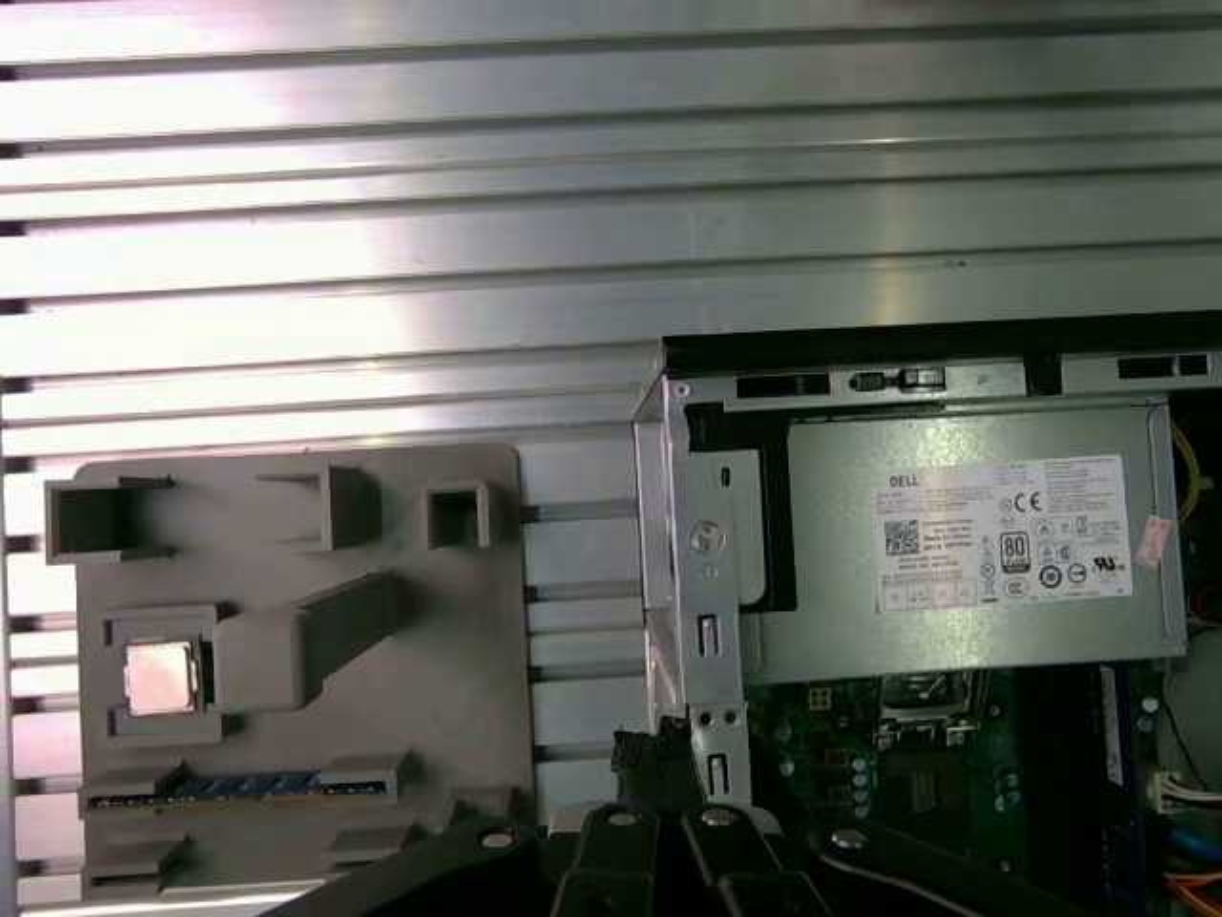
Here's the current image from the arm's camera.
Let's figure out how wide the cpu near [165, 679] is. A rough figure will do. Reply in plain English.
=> 3 cm or so.
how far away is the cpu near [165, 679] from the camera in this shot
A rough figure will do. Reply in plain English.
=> The camera is 35 cm from the cpu near [165, 679].
